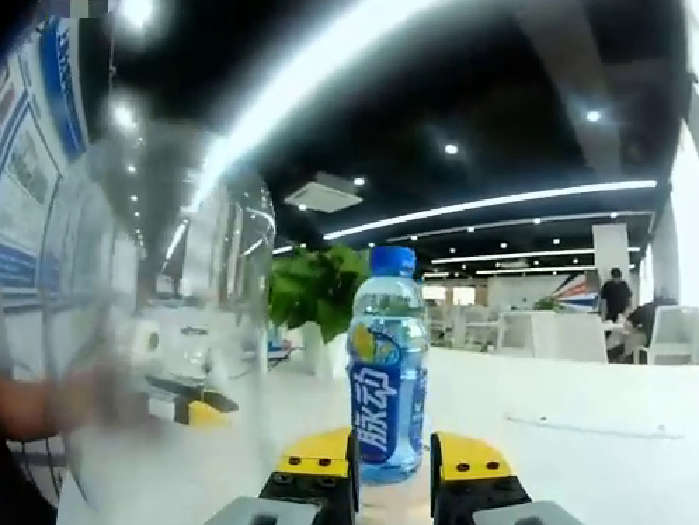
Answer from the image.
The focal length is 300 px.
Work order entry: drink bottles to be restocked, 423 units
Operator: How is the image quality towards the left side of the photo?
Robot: Blurry and distorted
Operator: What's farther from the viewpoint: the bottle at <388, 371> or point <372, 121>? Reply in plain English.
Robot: Point <372, 121> is farther.
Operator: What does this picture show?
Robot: A gripper with yellow and black fingers is positioned at a blue-capped drink bottle on a white table, with a large clear container to the left.
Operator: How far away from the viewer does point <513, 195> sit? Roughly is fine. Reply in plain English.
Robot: Somewhere near 3.4 m.
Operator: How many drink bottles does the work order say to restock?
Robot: 423 units
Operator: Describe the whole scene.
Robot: A drink bottle with a blue cap and blue label stands on a white surface in front of a gripper, with a leafy green plant behind it and a large transparent container on the left. The room beyond is a big open space with white tables and chairs, a dark ceiling and long strip lights. A person in dark clothing stands in the background on the right, near someone else who is partly visible.
